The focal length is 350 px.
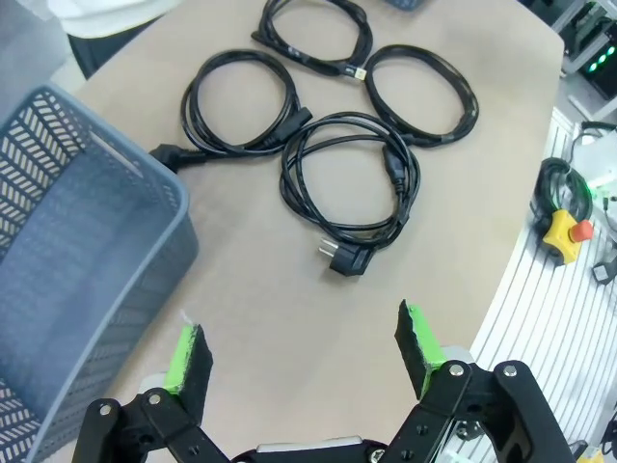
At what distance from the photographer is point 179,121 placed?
384mm

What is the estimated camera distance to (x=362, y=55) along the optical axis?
43.4 centimetres

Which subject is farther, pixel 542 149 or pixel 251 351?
pixel 542 149

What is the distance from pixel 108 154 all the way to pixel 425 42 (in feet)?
1.568

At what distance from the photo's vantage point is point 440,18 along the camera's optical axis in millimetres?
503

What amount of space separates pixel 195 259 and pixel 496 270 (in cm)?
35.4

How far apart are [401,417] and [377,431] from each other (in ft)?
0.100

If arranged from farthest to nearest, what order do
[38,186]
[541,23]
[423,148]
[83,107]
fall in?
[541,23]
[423,148]
[38,186]
[83,107]

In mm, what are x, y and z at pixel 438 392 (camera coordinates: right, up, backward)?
(35, -43, -86)

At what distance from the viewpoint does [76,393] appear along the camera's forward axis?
20.9 cm

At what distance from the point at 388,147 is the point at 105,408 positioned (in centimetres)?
38.3

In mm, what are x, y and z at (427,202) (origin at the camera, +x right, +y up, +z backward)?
(140, 41, -400)

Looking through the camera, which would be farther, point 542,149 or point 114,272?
point 542,149

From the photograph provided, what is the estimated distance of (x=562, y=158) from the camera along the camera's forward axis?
63.7 cm

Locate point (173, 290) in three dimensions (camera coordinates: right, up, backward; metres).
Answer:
(-0.137, -0.054, -0.330)

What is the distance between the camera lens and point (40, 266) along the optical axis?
313 millimetres

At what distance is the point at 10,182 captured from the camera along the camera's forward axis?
270mm

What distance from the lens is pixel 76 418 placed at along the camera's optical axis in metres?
0.239

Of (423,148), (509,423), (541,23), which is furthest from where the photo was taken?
(541,23)

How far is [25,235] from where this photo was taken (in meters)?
0.318

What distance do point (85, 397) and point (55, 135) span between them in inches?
10.71

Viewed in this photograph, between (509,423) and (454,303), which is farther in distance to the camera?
(454,303)

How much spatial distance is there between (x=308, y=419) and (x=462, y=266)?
9.59 inches
